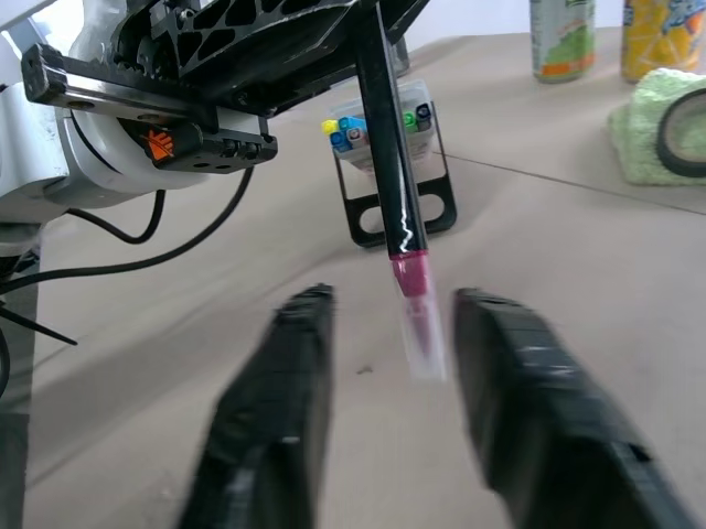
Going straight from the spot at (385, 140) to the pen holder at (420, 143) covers 20 cm.
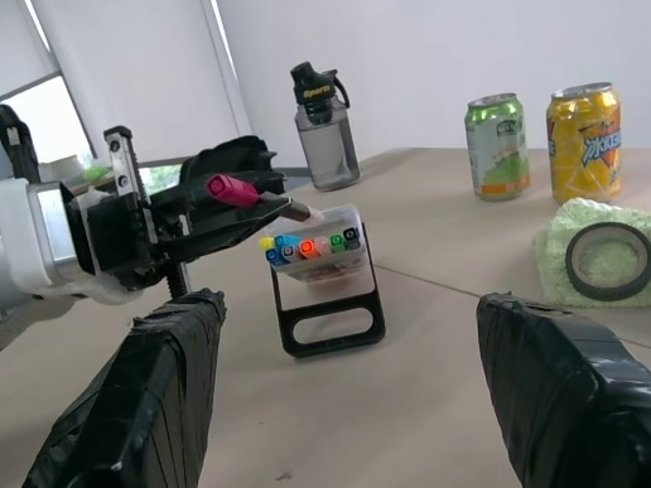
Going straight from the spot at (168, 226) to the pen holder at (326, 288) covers 16 cm.
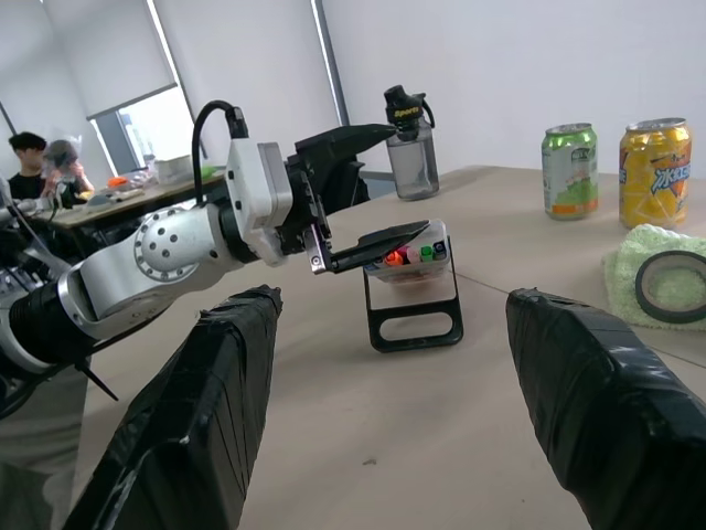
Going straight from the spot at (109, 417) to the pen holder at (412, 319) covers 27 cm.
